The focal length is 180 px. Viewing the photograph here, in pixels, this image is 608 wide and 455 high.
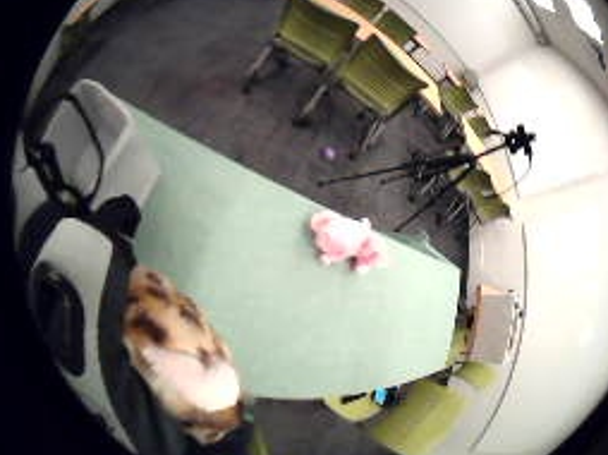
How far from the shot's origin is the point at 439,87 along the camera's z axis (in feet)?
4.133

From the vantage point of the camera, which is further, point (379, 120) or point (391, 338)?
point (379, 120)

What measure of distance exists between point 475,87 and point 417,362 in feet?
12.163

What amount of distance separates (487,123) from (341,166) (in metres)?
1.890

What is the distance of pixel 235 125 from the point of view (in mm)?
1075

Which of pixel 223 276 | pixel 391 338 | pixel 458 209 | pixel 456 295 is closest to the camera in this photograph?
pixel 223 276

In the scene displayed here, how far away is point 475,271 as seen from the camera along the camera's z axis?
5.740 ft

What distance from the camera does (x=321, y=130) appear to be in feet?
4.384

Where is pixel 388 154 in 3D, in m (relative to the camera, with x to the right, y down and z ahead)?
(0.838, -0.745, 1.603)

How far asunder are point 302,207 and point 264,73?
1.534 m

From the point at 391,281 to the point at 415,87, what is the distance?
0.955 m

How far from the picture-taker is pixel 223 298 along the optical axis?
0.313 meters

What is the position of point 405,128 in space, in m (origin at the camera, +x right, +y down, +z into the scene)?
(1.240, -1.269, 1.843)

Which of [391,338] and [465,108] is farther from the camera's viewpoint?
[465,108]

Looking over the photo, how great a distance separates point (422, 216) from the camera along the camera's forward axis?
5.477 ft

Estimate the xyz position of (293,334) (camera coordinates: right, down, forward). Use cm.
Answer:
(-2.9, 22.3, 34.9)

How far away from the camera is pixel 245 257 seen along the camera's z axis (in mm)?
340

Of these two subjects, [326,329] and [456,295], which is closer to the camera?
[326,329]

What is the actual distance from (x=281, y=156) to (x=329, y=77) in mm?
589

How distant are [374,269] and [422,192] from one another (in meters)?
1.597

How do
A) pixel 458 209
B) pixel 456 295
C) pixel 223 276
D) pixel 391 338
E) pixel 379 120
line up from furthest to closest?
pixel 458 209
pixel 379 120
pixel 456 295
pixel 391 338
pixel 223 276

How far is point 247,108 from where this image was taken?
112.0cm

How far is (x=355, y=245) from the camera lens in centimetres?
33.4
